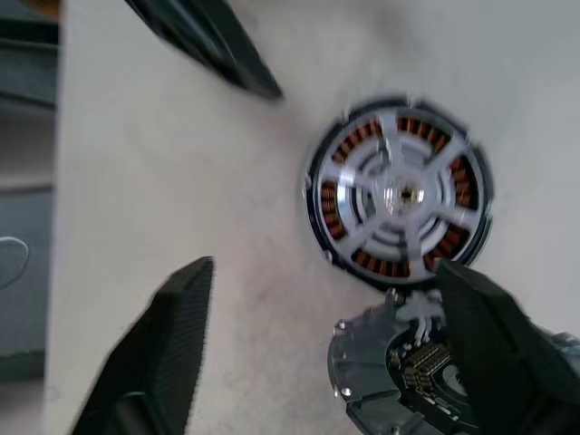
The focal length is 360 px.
which is nearer, the point at [323, 311] or the point at [534, 344]
The point at [534, 344].
Order the point at [308, 56] and the point at [197, 278] by distance to the camera: which is closest?
The point at [197, 278].
Find the distance between the point at [478, 216] and the camera.
16.5 cm.
distance camera the point at [424, 158]
16.8 cm.
